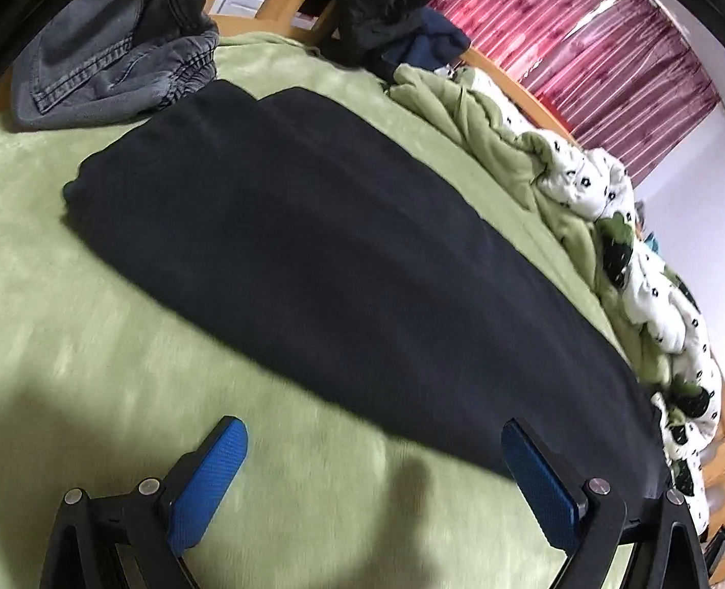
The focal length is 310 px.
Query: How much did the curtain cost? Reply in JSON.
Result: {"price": null, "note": "can't tell from the photo"}
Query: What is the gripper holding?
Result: Nothing, it's empty
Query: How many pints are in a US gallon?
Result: There are 8 US pints in a US gallon.
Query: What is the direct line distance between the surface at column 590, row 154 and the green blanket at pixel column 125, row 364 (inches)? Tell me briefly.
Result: Estimated: 36.7 inches.
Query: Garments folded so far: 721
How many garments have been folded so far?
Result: So far, 721 garments have been folded.
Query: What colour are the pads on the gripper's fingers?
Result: The pads on the gripper's fingers are blue.
